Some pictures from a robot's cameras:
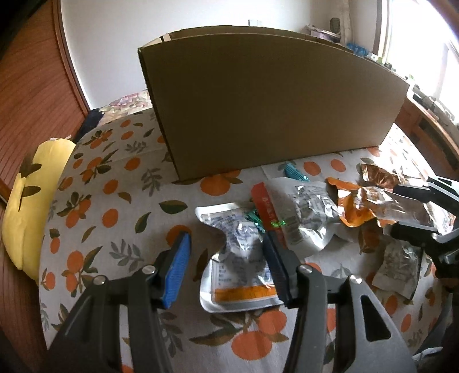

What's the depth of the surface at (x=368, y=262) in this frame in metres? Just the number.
0.108

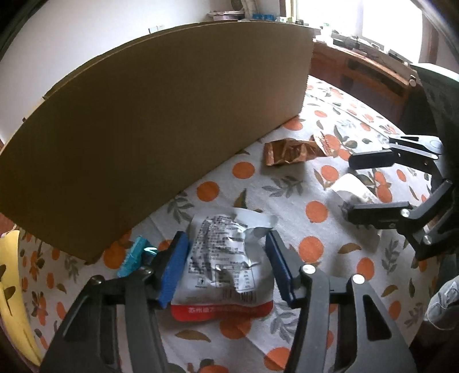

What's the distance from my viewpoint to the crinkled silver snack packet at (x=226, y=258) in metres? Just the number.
0.100

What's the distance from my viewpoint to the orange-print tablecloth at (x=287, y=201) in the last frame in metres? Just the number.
0.141

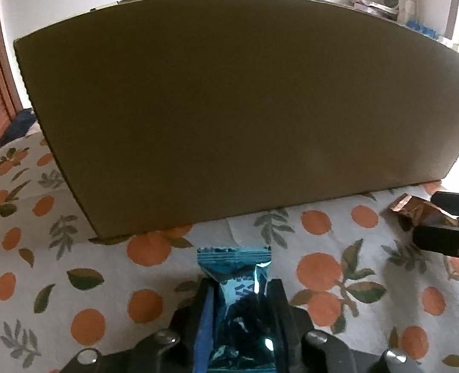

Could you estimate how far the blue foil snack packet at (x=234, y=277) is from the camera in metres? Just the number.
0.113

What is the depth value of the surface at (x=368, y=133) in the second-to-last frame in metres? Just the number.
0.188

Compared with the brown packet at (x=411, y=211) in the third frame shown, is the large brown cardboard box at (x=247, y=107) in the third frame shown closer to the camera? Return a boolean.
True

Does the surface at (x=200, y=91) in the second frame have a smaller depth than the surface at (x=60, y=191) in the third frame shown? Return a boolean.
True

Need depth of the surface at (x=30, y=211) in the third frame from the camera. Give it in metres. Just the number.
0.162

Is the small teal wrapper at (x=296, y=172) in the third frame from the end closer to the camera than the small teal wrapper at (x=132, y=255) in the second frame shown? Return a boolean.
False

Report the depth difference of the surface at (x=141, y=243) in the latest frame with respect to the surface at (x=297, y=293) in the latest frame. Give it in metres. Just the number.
0.022

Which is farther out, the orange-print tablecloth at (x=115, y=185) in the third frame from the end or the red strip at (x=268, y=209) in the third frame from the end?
orange-print tablecloth

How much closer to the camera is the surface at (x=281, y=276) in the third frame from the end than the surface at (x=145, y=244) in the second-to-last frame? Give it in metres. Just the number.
0.041

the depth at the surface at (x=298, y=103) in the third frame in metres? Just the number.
0.110

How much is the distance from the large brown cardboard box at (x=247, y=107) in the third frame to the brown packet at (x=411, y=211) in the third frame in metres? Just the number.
0.143

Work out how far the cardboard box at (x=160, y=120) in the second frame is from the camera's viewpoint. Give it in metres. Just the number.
0.092

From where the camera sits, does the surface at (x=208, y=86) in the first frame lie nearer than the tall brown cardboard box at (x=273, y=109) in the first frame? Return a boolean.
True

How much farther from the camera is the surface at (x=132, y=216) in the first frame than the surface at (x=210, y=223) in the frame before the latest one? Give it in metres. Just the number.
0.022

